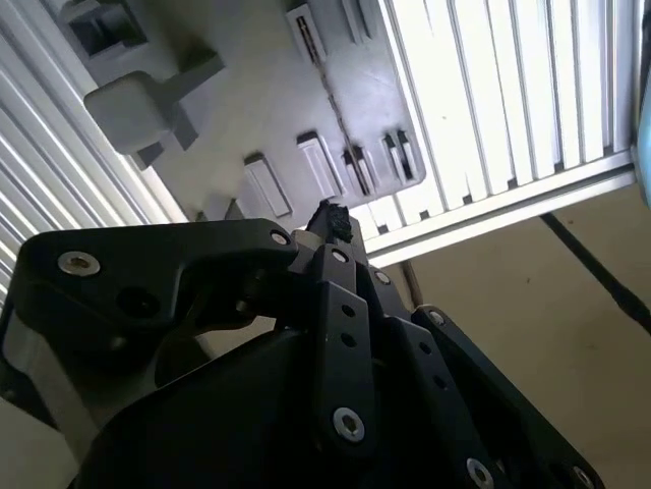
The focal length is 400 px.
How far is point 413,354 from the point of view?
8.6cm

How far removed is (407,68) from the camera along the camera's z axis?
297mm

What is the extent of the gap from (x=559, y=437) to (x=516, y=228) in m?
1.335

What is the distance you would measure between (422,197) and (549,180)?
0.110 m

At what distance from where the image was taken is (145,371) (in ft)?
0.228

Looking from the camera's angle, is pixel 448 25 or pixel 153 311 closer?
pixel 153 311

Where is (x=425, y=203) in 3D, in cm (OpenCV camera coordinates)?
(9.0, -3.6, 35.9)

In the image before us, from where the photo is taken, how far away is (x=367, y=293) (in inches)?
4.54

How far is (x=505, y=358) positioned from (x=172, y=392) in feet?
5.822

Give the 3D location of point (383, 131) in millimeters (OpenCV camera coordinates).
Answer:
(47, -88, 315)

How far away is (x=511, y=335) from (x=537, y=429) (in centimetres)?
163.5

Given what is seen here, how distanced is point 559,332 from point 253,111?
1.608 m

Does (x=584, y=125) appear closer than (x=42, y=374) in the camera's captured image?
No

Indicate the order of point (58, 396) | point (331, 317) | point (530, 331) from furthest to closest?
point (530, 331), point (331, 317), point (58, 396)

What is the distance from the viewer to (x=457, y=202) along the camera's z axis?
1.176 ft

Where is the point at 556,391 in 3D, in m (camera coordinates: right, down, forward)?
(0.991, 0.630, 1.699)

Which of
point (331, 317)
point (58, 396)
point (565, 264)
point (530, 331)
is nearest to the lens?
point (58, 396)

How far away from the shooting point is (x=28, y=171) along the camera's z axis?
0.337 m

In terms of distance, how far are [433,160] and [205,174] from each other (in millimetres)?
191

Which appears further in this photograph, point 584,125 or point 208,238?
point 584,125

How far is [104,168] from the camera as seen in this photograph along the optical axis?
1.105 feet

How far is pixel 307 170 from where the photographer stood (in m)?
0.331

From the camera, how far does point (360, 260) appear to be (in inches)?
5.09
